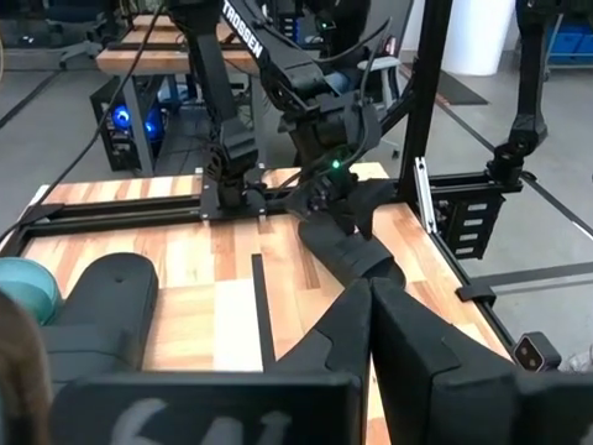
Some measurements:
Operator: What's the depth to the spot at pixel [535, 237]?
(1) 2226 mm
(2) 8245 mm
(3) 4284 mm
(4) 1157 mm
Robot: 1
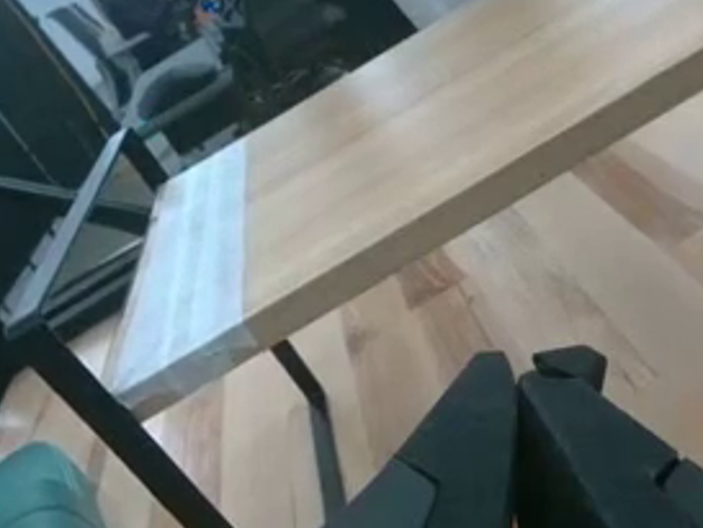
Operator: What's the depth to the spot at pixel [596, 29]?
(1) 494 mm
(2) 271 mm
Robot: 2
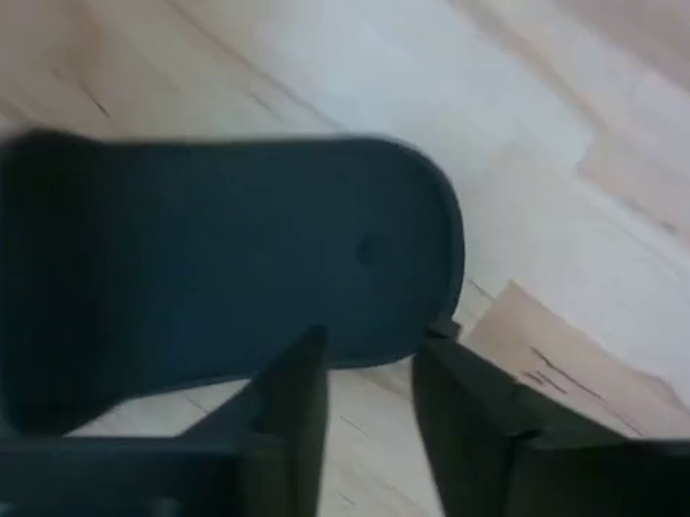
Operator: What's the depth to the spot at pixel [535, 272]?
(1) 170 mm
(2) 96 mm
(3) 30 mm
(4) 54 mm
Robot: 1
